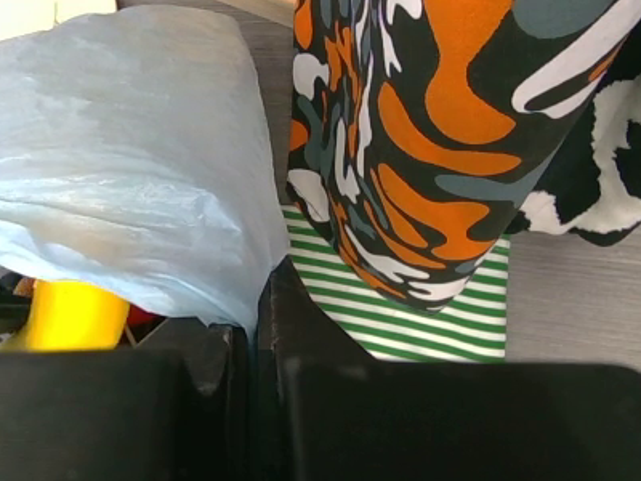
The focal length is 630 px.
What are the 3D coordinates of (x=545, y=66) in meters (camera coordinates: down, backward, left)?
(-0.037, -0.135, -0.048)

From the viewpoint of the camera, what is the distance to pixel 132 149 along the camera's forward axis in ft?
0.56

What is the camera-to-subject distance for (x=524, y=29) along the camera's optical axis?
0.12 m

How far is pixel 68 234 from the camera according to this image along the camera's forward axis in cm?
15.9

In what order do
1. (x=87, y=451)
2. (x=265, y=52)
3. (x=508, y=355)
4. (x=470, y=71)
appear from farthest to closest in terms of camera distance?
(x=265, y=52) → (x=508, y=355) → (x=470, y=71) → (x=87, y=451)

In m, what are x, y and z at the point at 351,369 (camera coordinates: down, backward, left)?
(0.007, -0.036, -0.002)

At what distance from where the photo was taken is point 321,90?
37.5 cm

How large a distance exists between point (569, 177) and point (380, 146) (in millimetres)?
136

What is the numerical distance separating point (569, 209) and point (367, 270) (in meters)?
0.11

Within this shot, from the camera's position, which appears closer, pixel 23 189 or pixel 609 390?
pixel 609 390

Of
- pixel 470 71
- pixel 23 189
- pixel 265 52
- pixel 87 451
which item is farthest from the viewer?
pixel 265 52

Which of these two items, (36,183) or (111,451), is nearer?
(111,451)

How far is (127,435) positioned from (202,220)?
0.13m

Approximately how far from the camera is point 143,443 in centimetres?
3.6

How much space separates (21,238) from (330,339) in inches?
4.02

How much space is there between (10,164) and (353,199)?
0.16 metres

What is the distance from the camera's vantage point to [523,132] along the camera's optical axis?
0.16 meters

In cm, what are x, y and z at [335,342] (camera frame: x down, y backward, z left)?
(1.4, -9.2, -0.2)

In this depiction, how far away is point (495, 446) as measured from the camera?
0.03 meters

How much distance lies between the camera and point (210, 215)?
0.16 metres

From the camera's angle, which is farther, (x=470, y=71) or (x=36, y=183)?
(x=36, y=183)

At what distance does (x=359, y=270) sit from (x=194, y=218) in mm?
216

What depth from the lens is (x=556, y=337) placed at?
0.40 m
